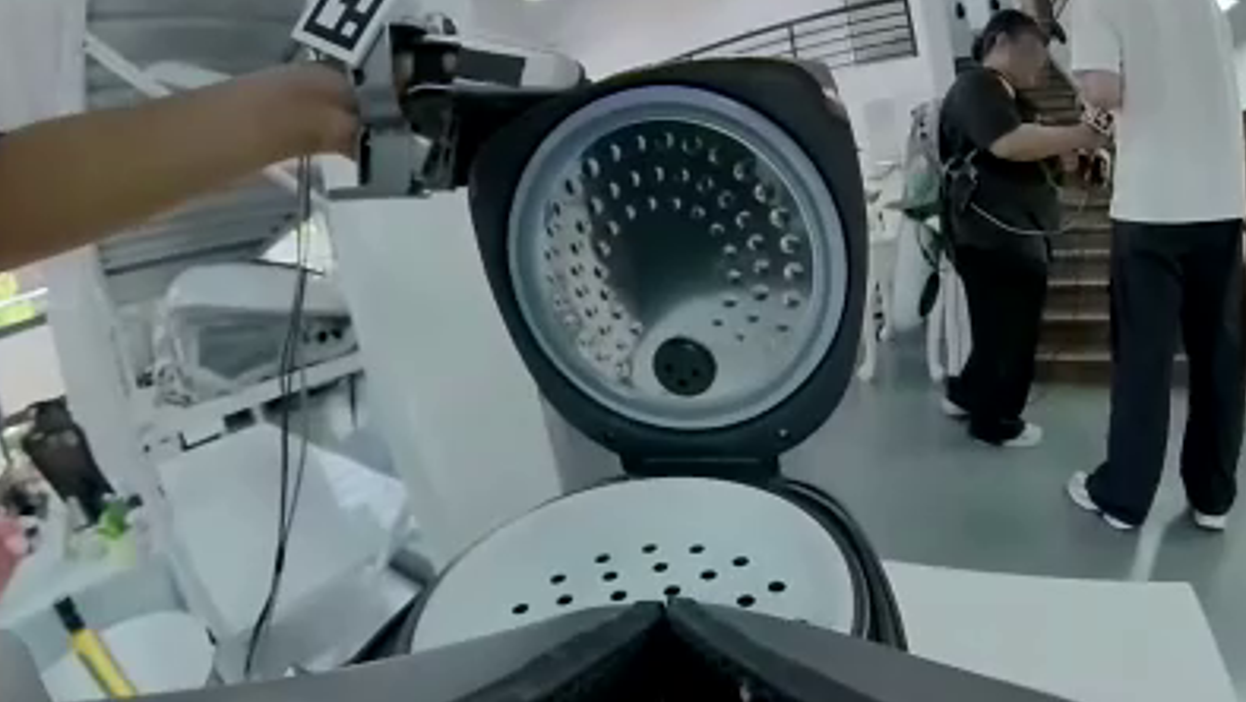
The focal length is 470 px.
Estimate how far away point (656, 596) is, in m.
0.28
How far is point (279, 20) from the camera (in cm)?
80.2
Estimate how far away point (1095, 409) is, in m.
1.65
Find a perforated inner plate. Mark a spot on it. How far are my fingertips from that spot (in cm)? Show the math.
Where the fingertips would meet: at (637, 597), depth ≈ 10.7 cm
Perforated inner plate: at (675, 232), depth ≈ 31.0 cm
Forward = object depth − fingertip depth = 31.0 − 10.7 = 20.3 cm
Right of the fingertips ≈ 1.3 cm
Down from the fingertips ≈ -14.7 cm
Straight-line distance = √(forward² + right² + down²) = √(20.3² + 1.3² + (-14.7)²) = 25.1 cm
